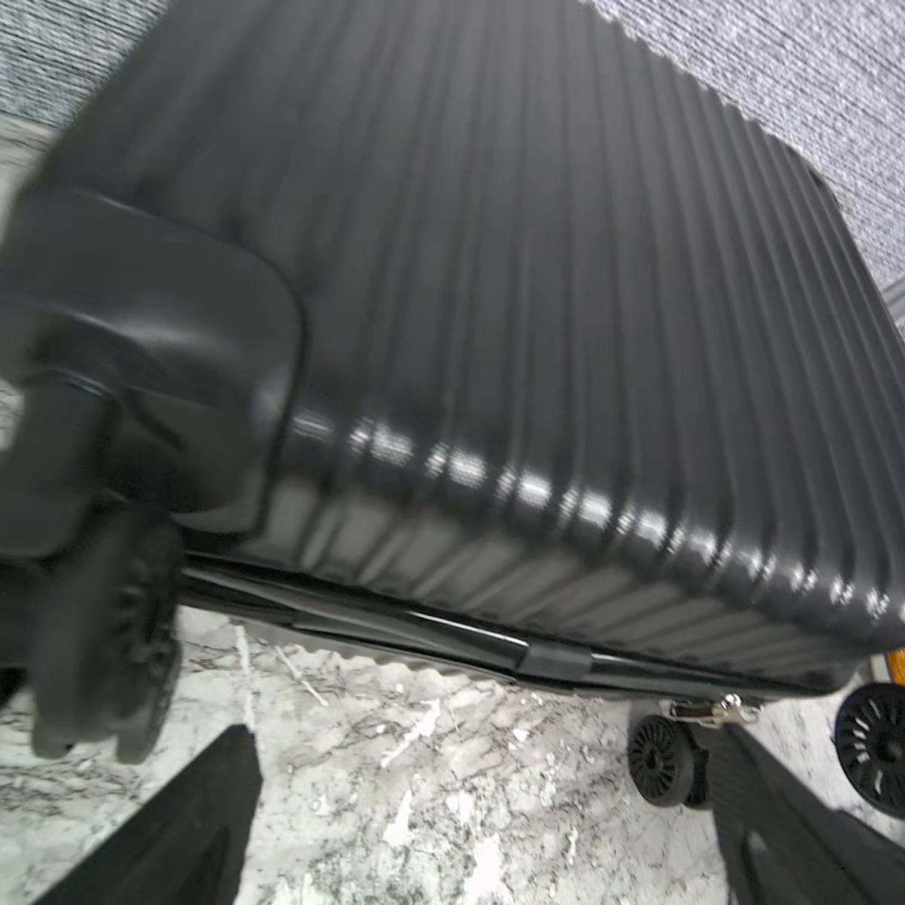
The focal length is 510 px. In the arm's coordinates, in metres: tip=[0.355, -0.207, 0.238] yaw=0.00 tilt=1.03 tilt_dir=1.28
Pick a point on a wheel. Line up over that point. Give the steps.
Wheel: pixel (903, 746)
Where the gripper would land: (293, 752)
Gap right in the picture ~ 0.221 m
Gap up in the picture ~ 0.002 m
Picture right, in the arm's axes = (cos(yaw), sin(yaw)) = (cos(0.00), sin(0.00)) = (1.000, 0.000)
Picture up, in the arm's axes = (-sin(yaw), cos(yaw)) = (0.000, 1.000)
Move = gap right * picture right + gap up * picture up = 0.221 * (1.000, 0.000) + 0.002 * (0.000, 1.000) = (0.221, 0.002) m
Target = tip + move = (0.355, -0.207) + (0.221, 0.002) = (0.576, -0.205) m
Length of the move = sqrt(0.221**2 + 0.002**2) = 0.221 m
Lined up before the move (within 0.02 m)? 0.221 >= 0.02, so no
